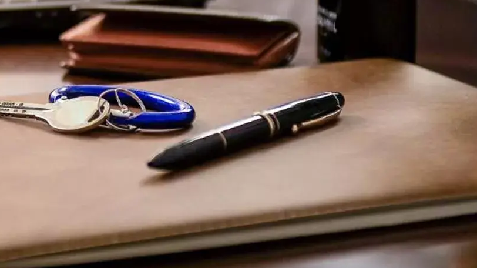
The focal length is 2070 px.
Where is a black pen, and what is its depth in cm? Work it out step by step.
Position in the image: (252, 131)
Edge pixels: (147, 164), (341, 100)
Size in pixels = √((341 - 147)² + (164 - 100)²) = 204 px
Real size ≈ 12.0 cm
Distance from the camera = focal length × real size / size in pixels = 2070 × 12.0 / 204 = 121.8 cm
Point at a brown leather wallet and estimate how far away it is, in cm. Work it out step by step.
Position in the image: (175, 42)
Edge pixels: (62, 42), (301, 37)
Size in pixels = √((301 - 62)² + (42 - 37)²) = 239 px
Real size ≈ 16.5 cm
Distance from the camera = focal length × real size / size in pixels = 2070 × 16.5 / 239 = 142.9 cm
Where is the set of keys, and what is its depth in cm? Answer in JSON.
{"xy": [102, 110], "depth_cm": 124.4}
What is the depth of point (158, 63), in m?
1.426
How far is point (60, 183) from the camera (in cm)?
114.8
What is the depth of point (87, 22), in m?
1.492
